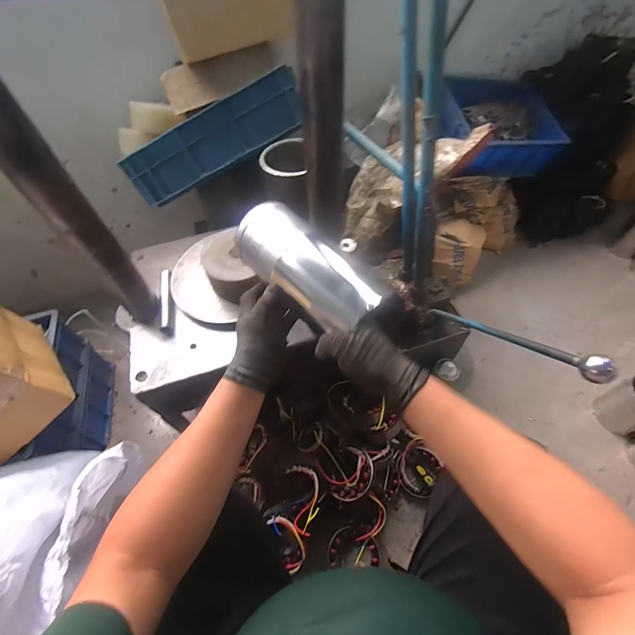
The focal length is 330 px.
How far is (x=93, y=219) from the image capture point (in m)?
0.51

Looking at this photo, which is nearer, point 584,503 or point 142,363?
point 584,503

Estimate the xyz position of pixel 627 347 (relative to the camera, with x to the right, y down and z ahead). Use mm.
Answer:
(1020, 99, 1090)

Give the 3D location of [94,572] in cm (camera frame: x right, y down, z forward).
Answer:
(-22.6, 26.0, 33.7)

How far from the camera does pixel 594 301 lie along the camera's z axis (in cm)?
127.1

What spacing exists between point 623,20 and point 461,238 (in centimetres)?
98.6

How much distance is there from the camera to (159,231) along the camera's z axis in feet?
3.90

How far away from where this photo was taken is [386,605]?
337 mm

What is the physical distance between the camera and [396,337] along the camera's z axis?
32.32 inches

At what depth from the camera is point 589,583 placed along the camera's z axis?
25.9 cm

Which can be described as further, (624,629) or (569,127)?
(569,127)

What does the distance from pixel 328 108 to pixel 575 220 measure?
1376mm

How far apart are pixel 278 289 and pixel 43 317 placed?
0.78 metres

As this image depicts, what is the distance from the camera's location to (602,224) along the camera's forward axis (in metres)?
1.28

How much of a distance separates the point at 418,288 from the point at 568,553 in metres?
0.55

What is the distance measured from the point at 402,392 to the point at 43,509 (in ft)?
2.09

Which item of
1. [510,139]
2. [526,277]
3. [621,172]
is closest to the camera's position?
[510,139]

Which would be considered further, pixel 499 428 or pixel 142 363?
pixel 142 363

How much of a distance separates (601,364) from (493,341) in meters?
0.82

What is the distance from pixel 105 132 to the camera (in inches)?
35.08

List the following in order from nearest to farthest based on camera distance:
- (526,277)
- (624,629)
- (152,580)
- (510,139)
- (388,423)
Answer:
(624,629)
(152,580)
(388,423)
(510,139)
(526,277)

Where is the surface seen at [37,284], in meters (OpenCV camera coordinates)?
(-0.961, -0.113, 1.135)

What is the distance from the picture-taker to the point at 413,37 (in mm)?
496
